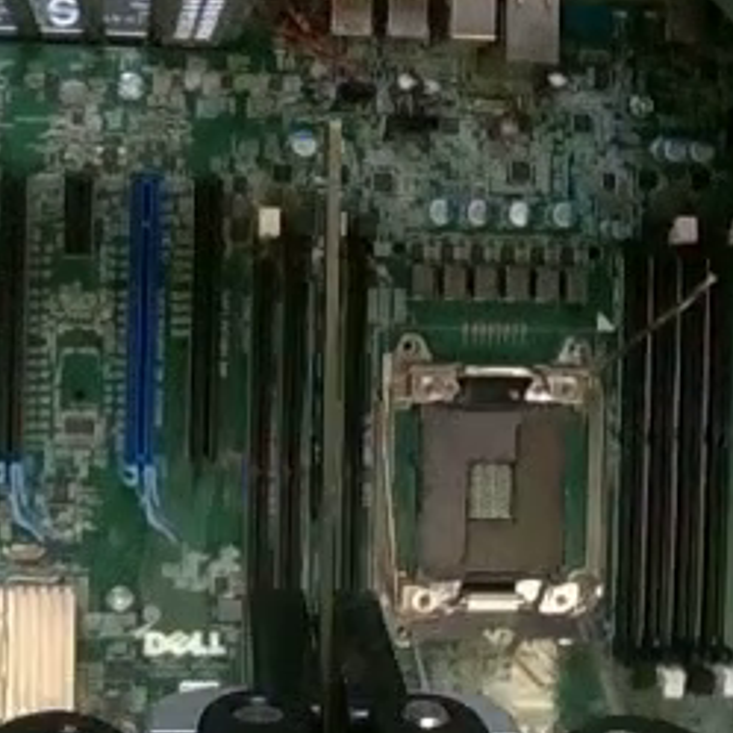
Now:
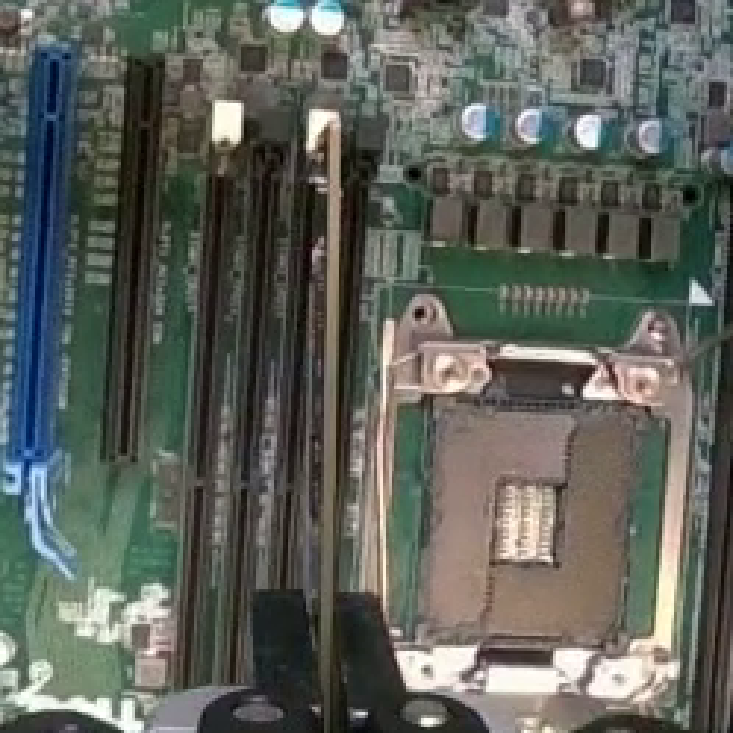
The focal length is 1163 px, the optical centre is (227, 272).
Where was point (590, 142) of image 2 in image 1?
[520, 221]
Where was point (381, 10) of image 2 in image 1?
[369, 134]
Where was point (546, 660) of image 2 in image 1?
[509, 588]
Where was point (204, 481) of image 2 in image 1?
[262, 471]
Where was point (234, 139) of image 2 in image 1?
[274, 233]
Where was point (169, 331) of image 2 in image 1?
[231, 367]
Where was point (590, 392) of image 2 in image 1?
[530, 396]
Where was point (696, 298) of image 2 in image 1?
[602, 326]
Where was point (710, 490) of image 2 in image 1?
[620, 461]
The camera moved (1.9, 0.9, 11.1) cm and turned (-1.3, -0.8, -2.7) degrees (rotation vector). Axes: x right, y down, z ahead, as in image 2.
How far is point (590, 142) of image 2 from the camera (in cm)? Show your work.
In image 1: (520, 221)
Lens distortion: small
Without the rotation = (520, 221) rotated by (1.3, 0.8, 2.7) degrees = (540, 209)
Disparity in y = 209 - 142 = 67 px
Pixels from centre = 209 - 272 = -63 px
Depth = (focal length * move down - pixels from centre * move ahead) / disparity = (1163 * 0.9 - (-63) * 11.1) / 67 = (1046.7 - (-699.3)) / 67 = 1746 / 67 = 26.1 cm
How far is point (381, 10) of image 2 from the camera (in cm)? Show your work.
In image 1: (369, 134)
Lens distortion: small
Without the rotation = (369, 134) rotated by (1.3, 0.8, 2.7) degrees = (393, 114)
Disparity in y = 114 - 10 = 104 px
Pixels from centre = 114 - 272 = -158 px
Depth = (focal length * move down - pixels from centre * move ahead) / disparity = (1163 * 0.9 - (-158) * 11.1) / 104 = (1046.7 - (-1753.8)) / 104 = 2800.5 / 104 = 26.9 cm
